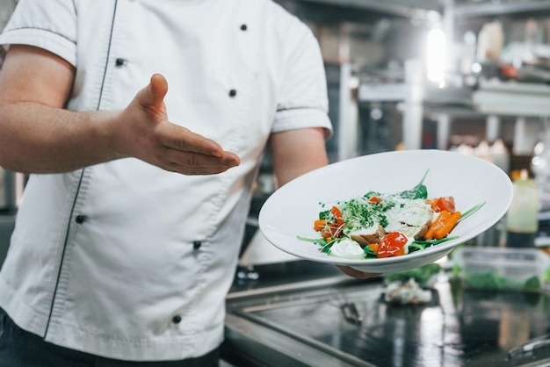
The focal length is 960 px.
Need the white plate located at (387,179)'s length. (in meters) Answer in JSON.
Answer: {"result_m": 0.290}
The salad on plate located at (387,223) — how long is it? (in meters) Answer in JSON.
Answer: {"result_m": 0.201}
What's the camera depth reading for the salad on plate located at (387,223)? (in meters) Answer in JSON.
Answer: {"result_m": 1.042}
